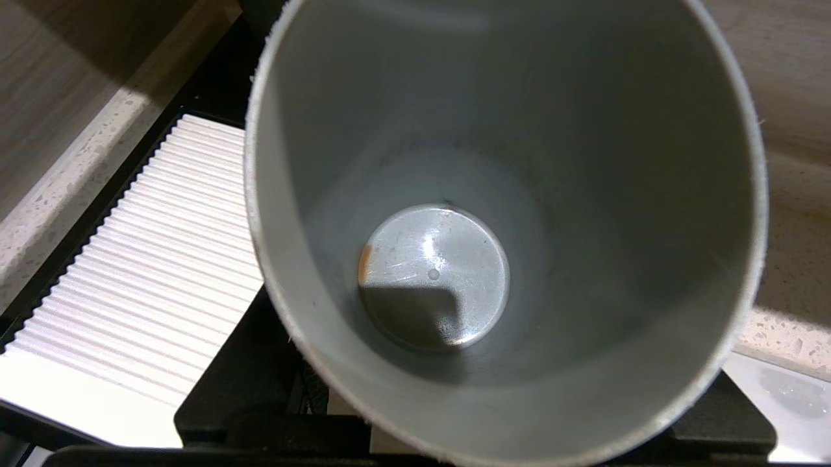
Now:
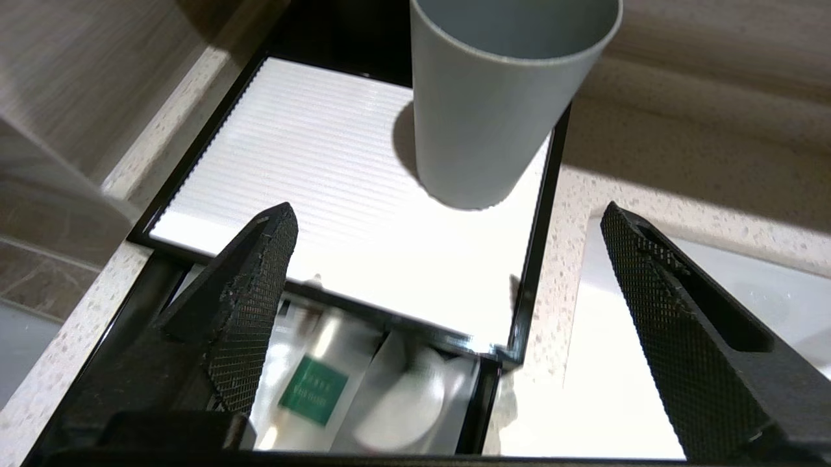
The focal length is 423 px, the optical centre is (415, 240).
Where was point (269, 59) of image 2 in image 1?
[184, 117]
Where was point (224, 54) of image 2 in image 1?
[142, 98]
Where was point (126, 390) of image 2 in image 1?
on the gripper
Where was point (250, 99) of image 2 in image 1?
[153, 174]
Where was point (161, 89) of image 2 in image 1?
[44, 150]
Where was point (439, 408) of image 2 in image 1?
out of view
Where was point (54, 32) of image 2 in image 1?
out of view
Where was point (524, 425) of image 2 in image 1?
out of view
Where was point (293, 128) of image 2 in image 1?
[204, 218]
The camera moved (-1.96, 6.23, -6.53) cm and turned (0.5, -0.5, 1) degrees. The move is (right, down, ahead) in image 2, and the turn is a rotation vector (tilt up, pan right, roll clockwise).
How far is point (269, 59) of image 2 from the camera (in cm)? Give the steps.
Same point in image 1: (184, 117)
Lens distortion: small
Without the rotation = (184, 117) rotated by (-0.5, 0.5, -1) degrees = (187, 126)
Disparity in x = 187 − 269 = -82 px
Pixels from centre = 187 − 415 = -228 px
Depth = (focal length × move right − pixels from centre × move ahead) ÷ disparity = (423 × (-1.96) − (-228) × (-6.53)) ÷ (-82) = (-829.08 − 1488.84) ÷ (-82) = -2317.92 ÷ (-82) = 28.3 cm
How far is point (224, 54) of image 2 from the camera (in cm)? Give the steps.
Same point in image 1: (142, 98)
Lens distortion: small
Without the rotation = (142, 98) rotated by (-0.5, 0.5, -1) degrees = (146, 108)
Disparity in x = 146 − 224 = -78 px
Pixels from centre = 146 − 415 = -269 px
Depth = (focal length × move right − pixels from centre × move ahead) ÷ disparity = (423 × (-1.96) − (-269) × (-6.53)) ÷ (-78) = (-829.08 − 1756.57) ÷ (-78) = -2585.65 ÷ (-78) = 33.1 cm
